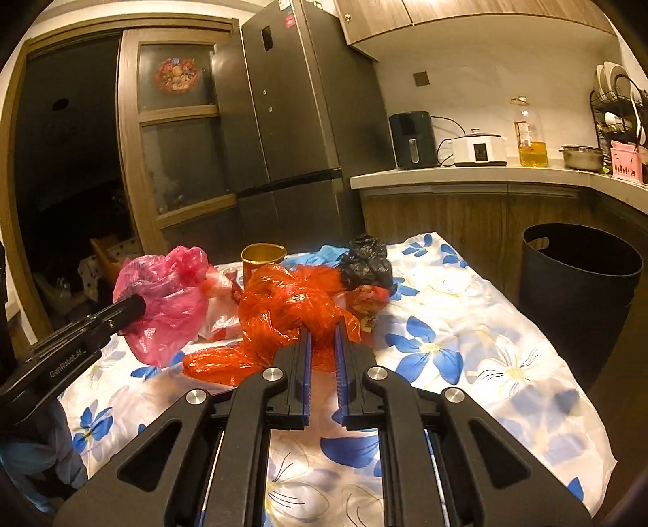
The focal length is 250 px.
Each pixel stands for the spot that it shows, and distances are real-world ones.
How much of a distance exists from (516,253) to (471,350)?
2.503 ft

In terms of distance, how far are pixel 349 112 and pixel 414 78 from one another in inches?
22.99

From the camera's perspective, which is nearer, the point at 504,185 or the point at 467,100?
the point at 504,185

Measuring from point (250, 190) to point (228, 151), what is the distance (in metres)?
0.300

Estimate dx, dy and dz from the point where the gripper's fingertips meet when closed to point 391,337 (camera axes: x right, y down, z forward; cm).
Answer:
(7.7, 4.5, 14.0)

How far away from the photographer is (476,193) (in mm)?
745

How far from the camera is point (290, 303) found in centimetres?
13.8

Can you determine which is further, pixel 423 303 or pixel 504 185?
pixel 504 185

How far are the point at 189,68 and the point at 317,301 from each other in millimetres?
1760

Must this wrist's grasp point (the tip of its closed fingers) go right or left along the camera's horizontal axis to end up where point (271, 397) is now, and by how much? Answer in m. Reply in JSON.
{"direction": "left", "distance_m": 0.018}

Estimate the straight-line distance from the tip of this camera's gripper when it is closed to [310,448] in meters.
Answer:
0.123

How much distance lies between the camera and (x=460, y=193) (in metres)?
0.787

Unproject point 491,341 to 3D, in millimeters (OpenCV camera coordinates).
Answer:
(183, 82, 217)

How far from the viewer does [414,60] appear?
103.8cm

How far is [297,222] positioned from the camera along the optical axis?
1156mm

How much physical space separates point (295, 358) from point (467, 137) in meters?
1.162

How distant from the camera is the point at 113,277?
55.90 inches

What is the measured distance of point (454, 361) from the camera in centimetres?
21.1

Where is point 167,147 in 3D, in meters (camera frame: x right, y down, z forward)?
(-0.866, -0.660, 1.090)

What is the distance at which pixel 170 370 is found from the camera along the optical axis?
25.3 centimetres

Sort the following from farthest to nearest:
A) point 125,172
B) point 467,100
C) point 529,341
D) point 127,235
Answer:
point 127,235
point 467,100
point 125,172
point 529,341

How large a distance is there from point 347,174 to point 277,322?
0.984 m

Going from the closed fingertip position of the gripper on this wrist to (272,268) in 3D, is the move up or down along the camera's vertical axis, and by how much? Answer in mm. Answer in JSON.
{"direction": "up", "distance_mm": 35}

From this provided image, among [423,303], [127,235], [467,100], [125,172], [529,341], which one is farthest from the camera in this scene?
[127,235]

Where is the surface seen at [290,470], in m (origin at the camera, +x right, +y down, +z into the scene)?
(-0.026, 0.164, 0.150)

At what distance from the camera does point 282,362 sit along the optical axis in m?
0.095
